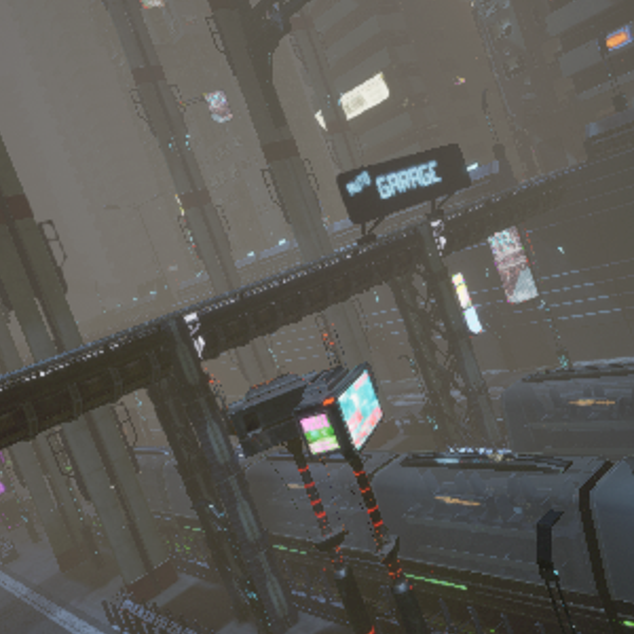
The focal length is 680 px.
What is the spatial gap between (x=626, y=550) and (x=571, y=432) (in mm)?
10506

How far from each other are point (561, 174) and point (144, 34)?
97.9 ft

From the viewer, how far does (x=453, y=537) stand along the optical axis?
2316 cm

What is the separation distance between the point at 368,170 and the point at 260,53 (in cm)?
1566

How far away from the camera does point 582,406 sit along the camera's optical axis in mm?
23796

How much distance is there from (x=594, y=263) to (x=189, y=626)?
96.7ft

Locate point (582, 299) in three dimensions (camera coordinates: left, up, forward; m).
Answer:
(-16.80, 1.17, 41.24)

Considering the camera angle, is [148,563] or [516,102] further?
[516,102]

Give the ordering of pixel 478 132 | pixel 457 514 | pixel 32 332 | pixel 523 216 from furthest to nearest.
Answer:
pixel 478 132, pixel 523 216, pixel 32 332, pixel 457 514

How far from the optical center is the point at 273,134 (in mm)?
39311

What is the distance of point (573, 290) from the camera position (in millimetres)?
41270

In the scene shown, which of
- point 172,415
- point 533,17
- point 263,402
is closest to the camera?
point 263,402

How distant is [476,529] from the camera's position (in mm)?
19562

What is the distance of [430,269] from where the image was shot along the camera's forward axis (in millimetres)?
31816

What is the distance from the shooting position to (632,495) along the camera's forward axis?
17315 millimetres

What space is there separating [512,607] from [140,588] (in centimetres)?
1888

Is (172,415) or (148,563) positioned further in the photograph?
(148,563)

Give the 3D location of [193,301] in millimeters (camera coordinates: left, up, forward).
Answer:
(13685, 1939, 78305)

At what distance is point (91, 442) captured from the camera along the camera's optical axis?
31.4 meters

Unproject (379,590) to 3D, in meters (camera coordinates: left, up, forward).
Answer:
(-2.33, -9.71, 24.30)

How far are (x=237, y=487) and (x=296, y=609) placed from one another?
5.69 meters

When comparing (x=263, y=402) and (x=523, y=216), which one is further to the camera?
(x=523, y=216)

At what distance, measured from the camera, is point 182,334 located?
24002 mm
